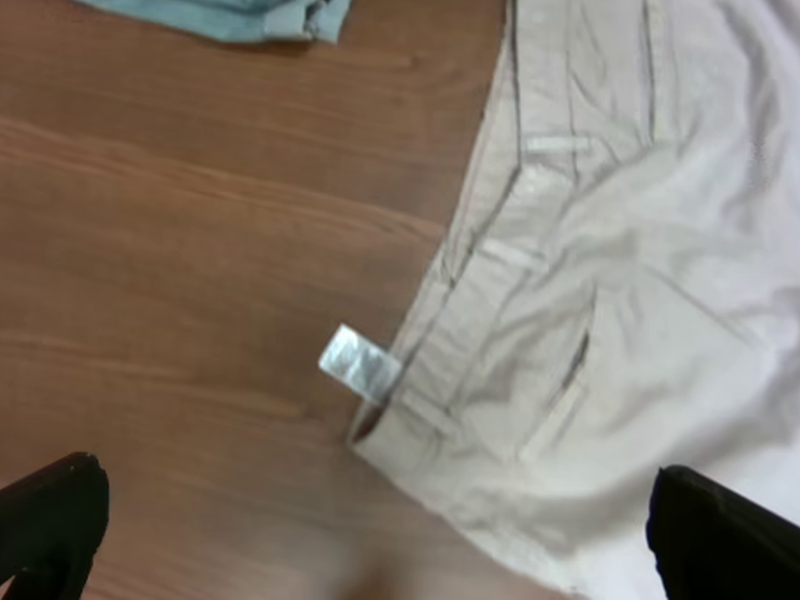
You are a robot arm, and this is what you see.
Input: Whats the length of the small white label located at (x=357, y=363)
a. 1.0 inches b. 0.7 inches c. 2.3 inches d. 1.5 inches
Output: c.
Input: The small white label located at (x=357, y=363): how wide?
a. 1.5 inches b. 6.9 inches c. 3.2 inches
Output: a.
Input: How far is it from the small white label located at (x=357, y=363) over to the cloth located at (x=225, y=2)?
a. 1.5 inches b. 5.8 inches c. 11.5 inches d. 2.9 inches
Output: c.
